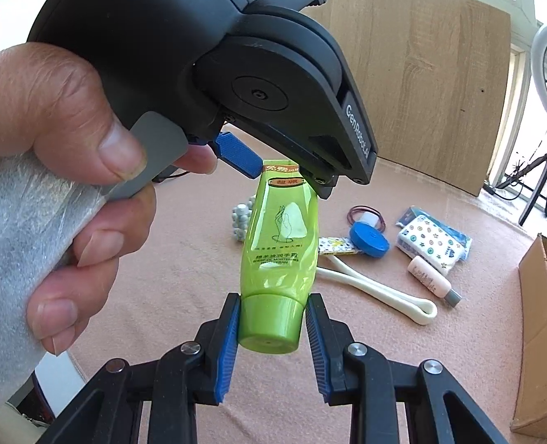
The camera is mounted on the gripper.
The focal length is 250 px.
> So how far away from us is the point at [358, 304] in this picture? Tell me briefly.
The point at [358, 304] sits about 9.3 inches away.
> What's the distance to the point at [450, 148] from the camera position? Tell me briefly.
It's roughly 15.6 inches from the lens.
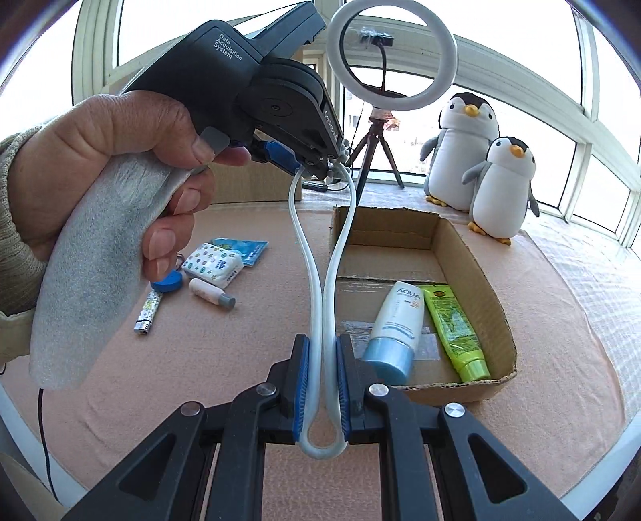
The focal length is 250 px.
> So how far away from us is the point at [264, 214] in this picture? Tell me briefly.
The point at [264, 214] sits about 18.9 inches away.
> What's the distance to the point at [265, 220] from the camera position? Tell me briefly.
It's roughly 18.2 inches from the lens.
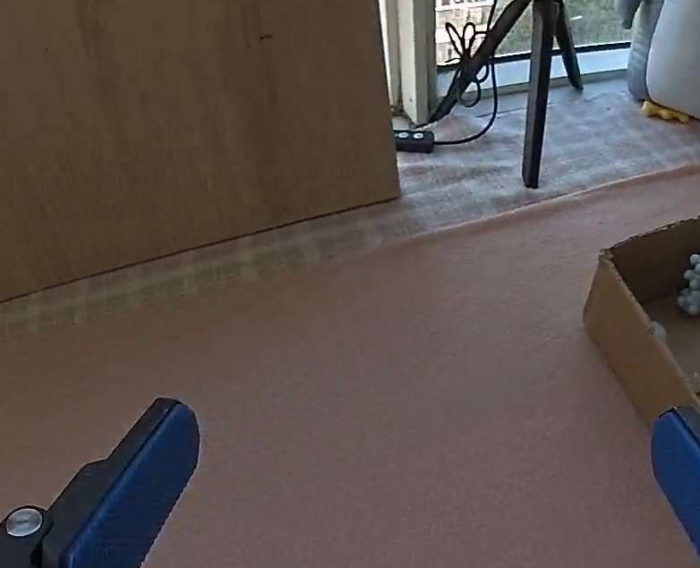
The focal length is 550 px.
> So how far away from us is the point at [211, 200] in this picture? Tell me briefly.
The point at [211, 200] sits about 16.8 inches away.
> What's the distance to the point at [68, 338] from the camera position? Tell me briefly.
It's roughly 15.8 inches from the lens.
